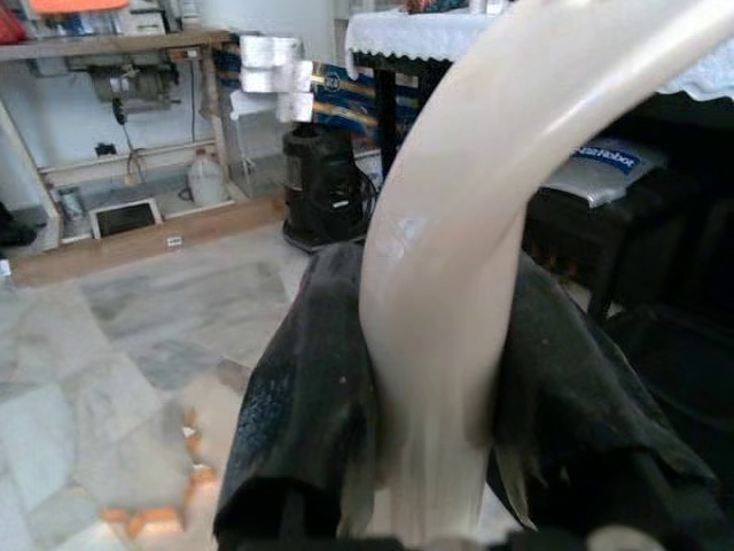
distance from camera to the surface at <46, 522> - 84.7 cm
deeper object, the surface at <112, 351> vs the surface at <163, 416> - The surface at <112, 351>
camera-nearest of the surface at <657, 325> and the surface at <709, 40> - The surface at <709, 40>
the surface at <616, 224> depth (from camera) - 84.6 cm
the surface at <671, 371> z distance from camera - 79.9 cm
